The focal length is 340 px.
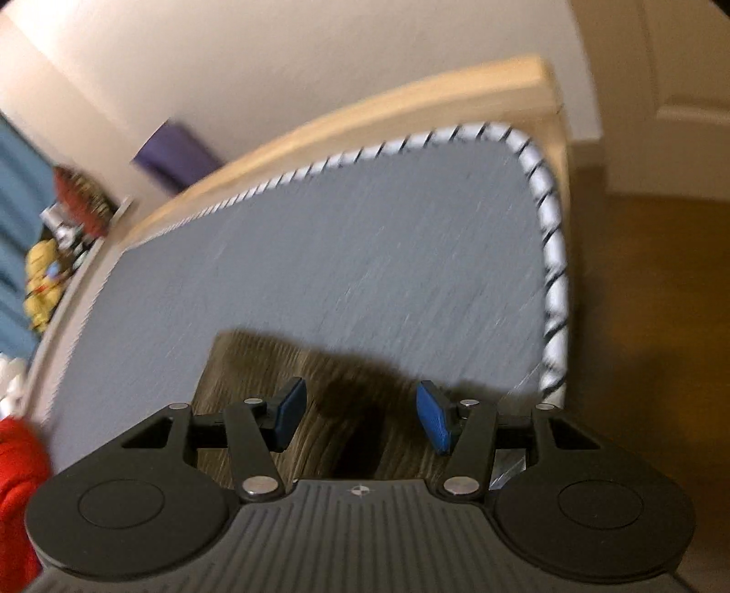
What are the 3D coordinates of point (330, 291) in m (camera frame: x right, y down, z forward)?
(-0.029, -0.013, 0.294)

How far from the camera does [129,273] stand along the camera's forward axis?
2.860 ft

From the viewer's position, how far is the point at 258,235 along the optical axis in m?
0.439

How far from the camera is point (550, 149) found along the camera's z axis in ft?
0.880

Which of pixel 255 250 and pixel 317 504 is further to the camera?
pixel 255 250

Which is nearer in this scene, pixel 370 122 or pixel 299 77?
pixel 370 122

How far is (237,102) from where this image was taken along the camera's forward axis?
856mm

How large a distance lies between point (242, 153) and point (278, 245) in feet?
2.845

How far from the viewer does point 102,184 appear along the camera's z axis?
1.058m

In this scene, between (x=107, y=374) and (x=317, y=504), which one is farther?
(x=107, y=374)

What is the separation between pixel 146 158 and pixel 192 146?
7.05 inches

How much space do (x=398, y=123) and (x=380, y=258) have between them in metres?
0.175

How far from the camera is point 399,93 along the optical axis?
350mm

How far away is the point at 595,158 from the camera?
1.969 feet

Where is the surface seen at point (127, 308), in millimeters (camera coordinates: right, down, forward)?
(-584, 4, 697)

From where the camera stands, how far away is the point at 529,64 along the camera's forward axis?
250 mm

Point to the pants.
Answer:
(283, 370)

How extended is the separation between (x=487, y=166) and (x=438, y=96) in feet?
0.338
